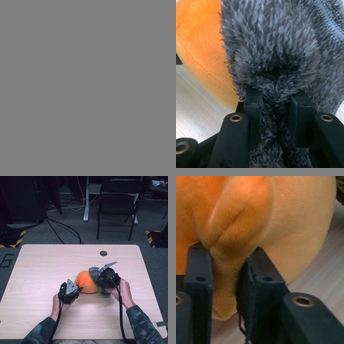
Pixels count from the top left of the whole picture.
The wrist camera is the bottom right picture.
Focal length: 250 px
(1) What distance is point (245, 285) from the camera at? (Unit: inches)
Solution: 3.4 inches
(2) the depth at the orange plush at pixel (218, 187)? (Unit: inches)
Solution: 3.5 inches
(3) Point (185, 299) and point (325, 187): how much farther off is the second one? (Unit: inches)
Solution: 2.1 inches
